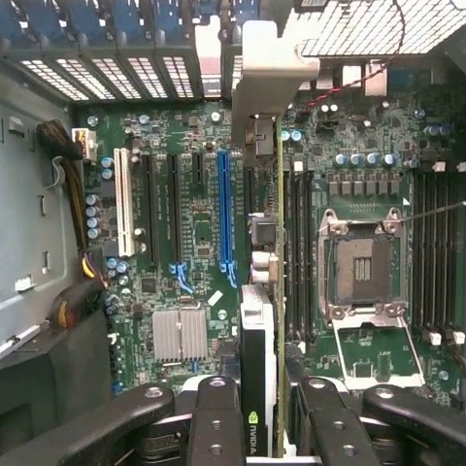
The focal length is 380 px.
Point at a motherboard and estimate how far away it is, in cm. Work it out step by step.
Location: (175, 201)
Edges: (89, 226), (463, 238)
Size in the image = √((463 − 89)² + (238 − 226)²) = 374 px
Real size ≈ 31.7 cm
Distance from the camera = focal length × real size ÷ size in the image = 380 × 31.7 ÷ 374 = 32.2 cm
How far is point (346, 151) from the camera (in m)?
0.319
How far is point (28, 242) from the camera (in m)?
0.239
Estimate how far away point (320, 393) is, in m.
0.101
